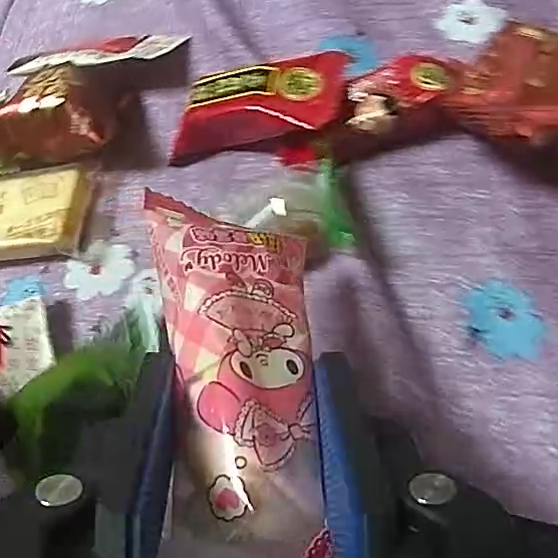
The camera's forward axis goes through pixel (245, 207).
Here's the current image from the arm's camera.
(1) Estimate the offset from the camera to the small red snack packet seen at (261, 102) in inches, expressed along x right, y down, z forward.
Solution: (0.2, -1.3, 7.8)
